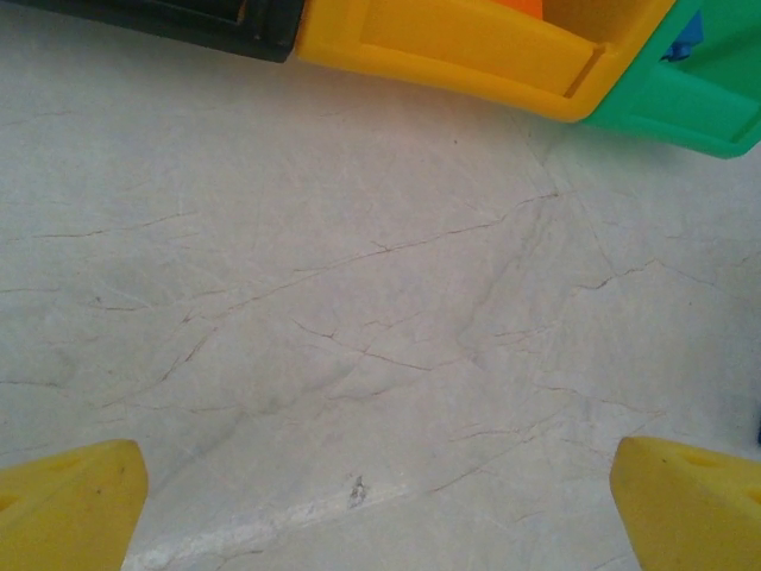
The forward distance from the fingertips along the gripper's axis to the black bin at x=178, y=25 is 6.6 centimetres.
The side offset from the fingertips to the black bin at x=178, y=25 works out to 5.0 centimetres left.
